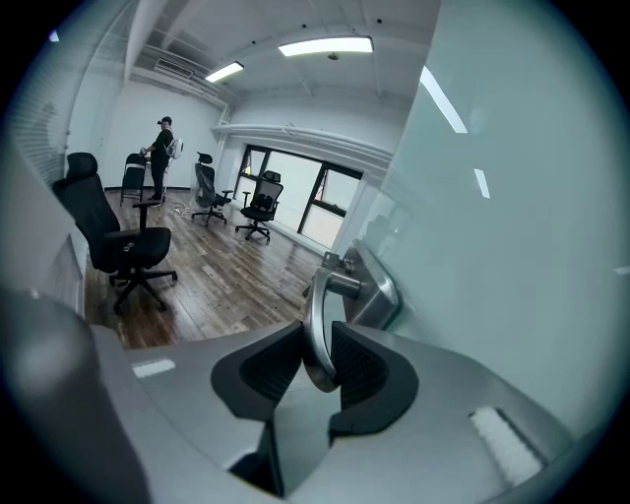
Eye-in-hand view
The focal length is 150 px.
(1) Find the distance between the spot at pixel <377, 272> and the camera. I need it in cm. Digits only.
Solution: 13.1
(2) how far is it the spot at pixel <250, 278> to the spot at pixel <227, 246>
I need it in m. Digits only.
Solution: 0.693
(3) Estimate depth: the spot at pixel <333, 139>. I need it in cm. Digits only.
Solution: 194.6
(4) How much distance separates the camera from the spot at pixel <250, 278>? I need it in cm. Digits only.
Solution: 153.1
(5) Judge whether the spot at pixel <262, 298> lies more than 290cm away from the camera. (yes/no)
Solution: No
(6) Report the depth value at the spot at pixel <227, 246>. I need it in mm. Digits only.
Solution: 1864
